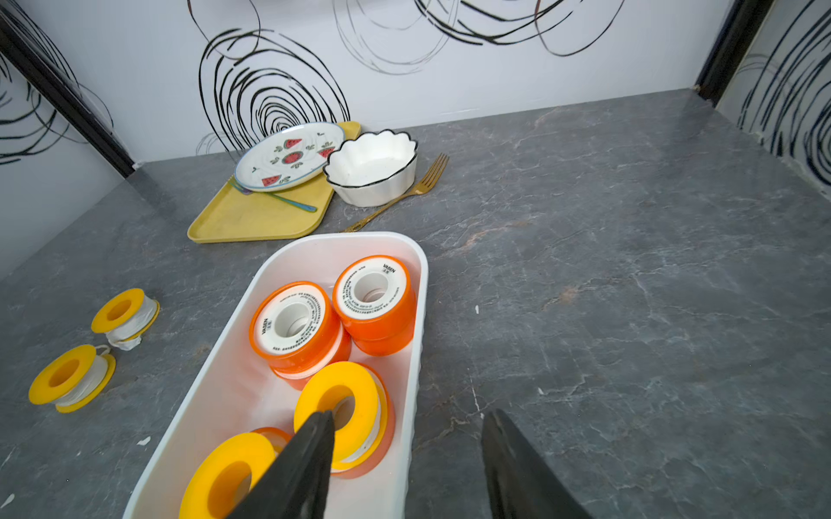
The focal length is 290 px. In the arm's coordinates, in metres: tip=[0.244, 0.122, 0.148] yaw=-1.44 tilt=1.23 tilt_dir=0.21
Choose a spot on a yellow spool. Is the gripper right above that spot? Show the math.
Yellow spool: pixel (243, 456)
Where the gripper would land: (453, 490)
Gap right in the image: about -0.128 m
Gap up in the image: about 0.013 m
Image right, in the arm's axes = (cos(yaw), sin(yaw)) = (cos(-1.44), sin(-1.44)) = (0.130, -0.991)
Image up, in the arm's axes = (-sin(yaw), cos(yaw)) = (0.991, 0.130)
Move = gap right * image right + gap up * image up = -0.128 * (0.130, -0.991) + 0.013 * (0.991, 0.130) = (-0.004, 0.129) m
Goal = tip + move = (0.244, 0.122) + (-0.004, 0.129) = (0.240, 0.251) m
Length of the move = sqrt((-0.004)^2 + 0.129^2) = 0.129 m
Lined up (within 0.02 m)? 0.129 >= 0.02, so no
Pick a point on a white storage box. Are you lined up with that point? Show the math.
White storage box: pixel (238, 398)
Where the gripper would land: (453, 490)
Gap right in the image: about -0.168 m
Gap up in the image: about 0.056 m
Image right, in the arm's axes = (cos(yaw), sin(yaw)) = (cos(-1.44), sin(-1.44)) = (0.130, -0.991)
Image up, in the arm's axes = (-sin(yaw), cos(yaw)) = (0.991, 0.130)
Move = gap right * image right + gap up * image up = -0.168 * (0.130, -0.991) + 0.056 * (0.991, 0.130) = (0.034, 0.174) m
Goal = tip + move = (0.244, 0.122) + (0.034, 0.174) = (0.278, 0.296) m
Length of the move = sqrt(0.034^2 + 0.174^2) = 0.177 m
Lined up (within 0.02 m)? 0.177 >= 0.02, so no
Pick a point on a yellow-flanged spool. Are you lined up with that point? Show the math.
Yellow-flanged spool: pixel (128, 314)
Where the gripper would land: (453, 490)
Gap right in the image: about -0.353 m
Gap up in the image: about 0.153 m
Image right, in the arm's axes = (cos(yaw), sin(yaw)) = (cos(-1.44), sin(-1.44)) = (0.130, -0.991)
Image up, in the arm's axes = (-sin(yaw), cos(yaw)) = (0.991, 0.130)
Move = gap right * image right + gap up * image up = -0.353 * (0.130, -0.991) + 0.153 * (0.991, 0.130) = (0.106, 0.370) m
Goal = tip + move = (0.244, 0.122) + (0.106, 0.370) = (0.350, 0.492) m
Length of the move = sqrt(0.106^2 + 0.370^2) = 0.385 m
Lined up (within 0.02 m)? 0.385 >= 0.02, so no
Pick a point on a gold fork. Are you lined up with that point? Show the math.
Gold fork: pixel (422, 188)
Where the gripper would land: (453, 490)
Gap right in the image: about -0.010 m
Gap up in the image: about 0.327 m
Image right, in the arm's axes = (cos(yaw), sin(yaw)) = (cos(-1.44), sin(-1.44)) = (0.130, -0.991)
Image up, in the arm's axes = (-sin(yaw), cos(yaw)) = (0.991, 0.130)
Move = gap right * image right + gap up * image up = -0.010 * (0.130, -0.991) + 0.327 * (0.991, 0.130) = (0.323, 0.052) m
Goal = tip + move = (0.244, 0.122) + (0.323, 0.052) = (0.567, 0.174) m
Length of the move = sqrt(0.323^2 + 0.052^2) = 0.327 m
Lined up (within 0.02 m)? 0.327 >= 0.02, so no
